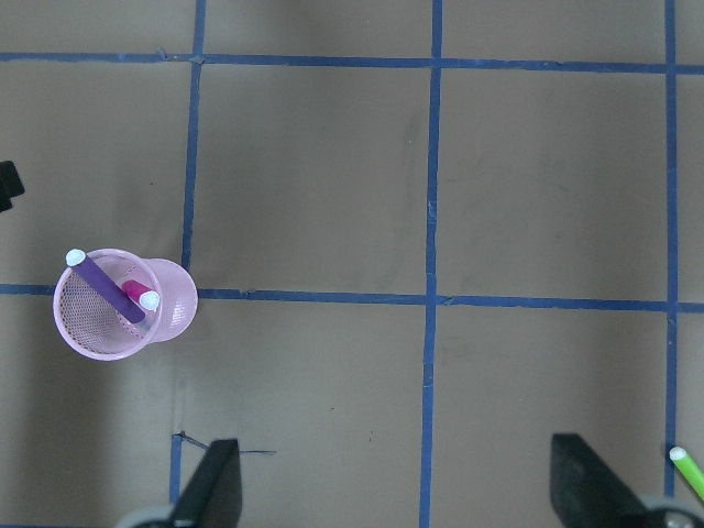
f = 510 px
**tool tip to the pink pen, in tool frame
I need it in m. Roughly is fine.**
left: 0.19m, up: 0.00m and forward: 0.27m

